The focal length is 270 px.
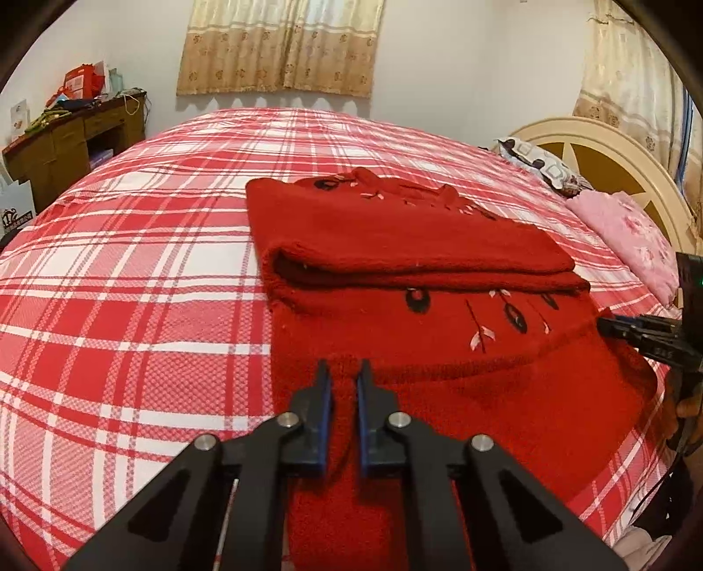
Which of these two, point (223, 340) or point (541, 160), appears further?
point (541, 160)

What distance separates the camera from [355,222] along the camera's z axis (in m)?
0.20

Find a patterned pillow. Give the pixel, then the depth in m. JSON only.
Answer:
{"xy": [545, 167], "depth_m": 0.856}

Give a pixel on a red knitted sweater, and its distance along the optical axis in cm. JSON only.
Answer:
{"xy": [396, 246], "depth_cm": 18.2}

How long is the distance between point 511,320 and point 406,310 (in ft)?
0.27

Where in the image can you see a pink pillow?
[633, 237]

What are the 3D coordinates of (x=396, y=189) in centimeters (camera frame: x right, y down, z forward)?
(6.3, -13.3, 30.4)

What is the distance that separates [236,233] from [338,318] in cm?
11.4

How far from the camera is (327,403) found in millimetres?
89

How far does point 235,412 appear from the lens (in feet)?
0.33

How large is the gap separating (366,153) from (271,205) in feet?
1.05

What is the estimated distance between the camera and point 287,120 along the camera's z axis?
0.66 metres

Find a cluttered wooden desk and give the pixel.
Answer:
(66, 145)

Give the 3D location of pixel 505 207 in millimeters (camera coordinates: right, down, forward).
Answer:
(282, -164, 395)

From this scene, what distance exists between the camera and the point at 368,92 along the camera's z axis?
5.464 ft

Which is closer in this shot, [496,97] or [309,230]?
[309,230]

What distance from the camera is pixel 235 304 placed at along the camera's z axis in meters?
0.14

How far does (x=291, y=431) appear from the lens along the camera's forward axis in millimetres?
72

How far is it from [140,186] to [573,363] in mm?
459

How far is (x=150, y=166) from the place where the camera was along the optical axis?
271 mm

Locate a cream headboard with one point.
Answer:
(615, 154)

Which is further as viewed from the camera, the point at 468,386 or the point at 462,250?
the point at 462,250
